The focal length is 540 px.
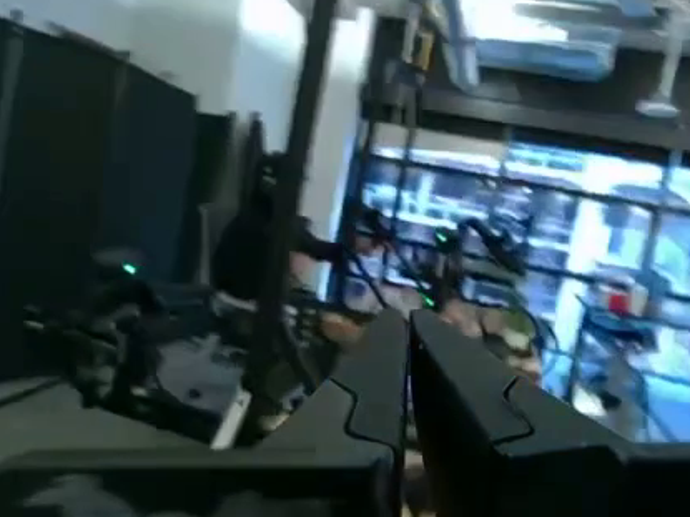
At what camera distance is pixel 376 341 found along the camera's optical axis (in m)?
0.089

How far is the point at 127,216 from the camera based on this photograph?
10.477ft

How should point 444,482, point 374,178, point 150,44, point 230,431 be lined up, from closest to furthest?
point 444,482
point 230,431
point 150,44
point 374,178

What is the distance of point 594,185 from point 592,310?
1.002 metres

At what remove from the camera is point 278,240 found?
89.4 centimetres

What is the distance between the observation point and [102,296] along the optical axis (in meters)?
0.860

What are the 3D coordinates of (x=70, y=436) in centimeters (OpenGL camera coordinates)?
(-121.7, -79.1, -245.0)

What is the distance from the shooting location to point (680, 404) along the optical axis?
388.0cm

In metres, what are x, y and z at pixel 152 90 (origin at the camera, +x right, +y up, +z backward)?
(-1.136, 0.993, -3.220)

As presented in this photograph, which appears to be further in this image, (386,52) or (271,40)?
(386,52)

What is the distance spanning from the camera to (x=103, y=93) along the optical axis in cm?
294.5

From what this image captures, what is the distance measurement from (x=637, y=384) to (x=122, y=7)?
389.0 centimetres

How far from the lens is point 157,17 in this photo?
3458 millimetres

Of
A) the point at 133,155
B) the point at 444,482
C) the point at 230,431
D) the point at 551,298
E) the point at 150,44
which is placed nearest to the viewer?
the point at 444,482

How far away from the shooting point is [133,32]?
3.468 m

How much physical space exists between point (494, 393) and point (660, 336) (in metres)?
4.550

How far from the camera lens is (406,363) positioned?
82 millimetres

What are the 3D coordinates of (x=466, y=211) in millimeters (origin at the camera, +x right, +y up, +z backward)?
(956, 366, -4228)

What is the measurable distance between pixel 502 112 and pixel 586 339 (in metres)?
1.878

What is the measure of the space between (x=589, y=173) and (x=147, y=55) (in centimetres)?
329.3

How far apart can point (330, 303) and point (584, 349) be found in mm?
2480

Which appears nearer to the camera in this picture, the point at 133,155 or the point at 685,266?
the point at 133,155

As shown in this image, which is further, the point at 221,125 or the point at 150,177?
the point at 221,125
